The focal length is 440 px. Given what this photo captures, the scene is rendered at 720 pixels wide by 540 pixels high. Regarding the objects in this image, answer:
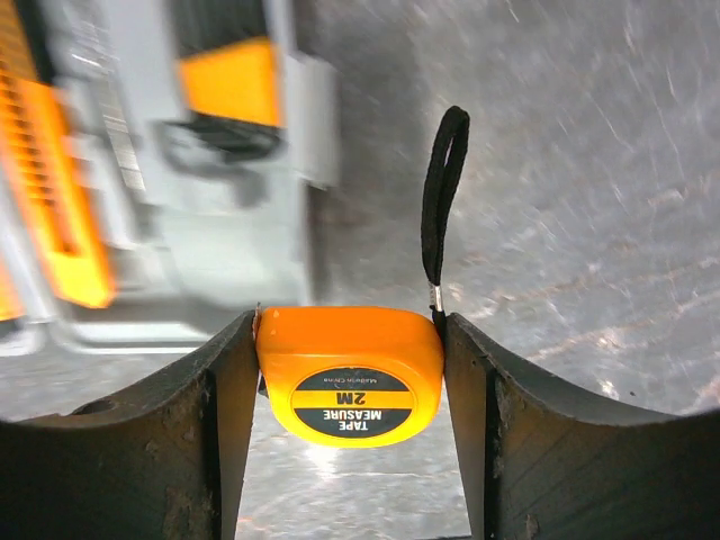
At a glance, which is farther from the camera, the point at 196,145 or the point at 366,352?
the point at 196,145

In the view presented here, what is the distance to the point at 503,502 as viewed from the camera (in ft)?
0.293

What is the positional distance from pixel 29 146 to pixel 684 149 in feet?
0.861

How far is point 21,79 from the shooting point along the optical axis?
6.07 inches

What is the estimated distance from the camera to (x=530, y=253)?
20.7cm

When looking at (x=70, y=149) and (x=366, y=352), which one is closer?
(x=366, y=352)

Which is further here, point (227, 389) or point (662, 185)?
point (662, 185)

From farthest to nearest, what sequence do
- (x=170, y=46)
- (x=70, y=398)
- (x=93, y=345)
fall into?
1. (x=70, y=398)
2. (x=93, y=345)
3. (x=170, y=46)

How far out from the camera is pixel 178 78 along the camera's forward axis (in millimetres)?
157

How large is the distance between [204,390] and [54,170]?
0.132 metres

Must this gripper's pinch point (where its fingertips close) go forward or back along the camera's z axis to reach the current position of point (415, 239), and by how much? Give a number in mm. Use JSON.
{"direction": "forward", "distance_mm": 55}

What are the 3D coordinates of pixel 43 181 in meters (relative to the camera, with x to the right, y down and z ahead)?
(-0.123, -0.035, 0.170)

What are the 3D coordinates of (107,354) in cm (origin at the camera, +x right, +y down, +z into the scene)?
(-13.6, 4.5, 23.7)

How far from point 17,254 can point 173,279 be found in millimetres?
62

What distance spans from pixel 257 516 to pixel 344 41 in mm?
292

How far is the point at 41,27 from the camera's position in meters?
0.153

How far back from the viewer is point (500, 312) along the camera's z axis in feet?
0.726

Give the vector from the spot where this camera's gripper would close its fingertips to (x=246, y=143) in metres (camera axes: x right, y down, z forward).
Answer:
(-0.042, -0.068, 0.023)

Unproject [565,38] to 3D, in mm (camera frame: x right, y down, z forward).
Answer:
(79, -89, 167)

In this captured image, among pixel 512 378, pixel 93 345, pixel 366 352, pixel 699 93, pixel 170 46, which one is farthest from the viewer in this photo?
pixel 93 345

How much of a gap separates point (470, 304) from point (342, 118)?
0.354 ft

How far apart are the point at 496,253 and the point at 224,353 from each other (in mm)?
143

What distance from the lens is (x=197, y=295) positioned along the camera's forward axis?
8.54 inches

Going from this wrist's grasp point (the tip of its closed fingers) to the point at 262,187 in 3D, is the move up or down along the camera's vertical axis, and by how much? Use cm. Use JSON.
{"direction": "up", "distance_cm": 5.4}

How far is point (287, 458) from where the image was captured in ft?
0.886

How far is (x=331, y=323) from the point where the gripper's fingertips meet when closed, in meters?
0.013

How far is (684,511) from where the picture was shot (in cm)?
4.5
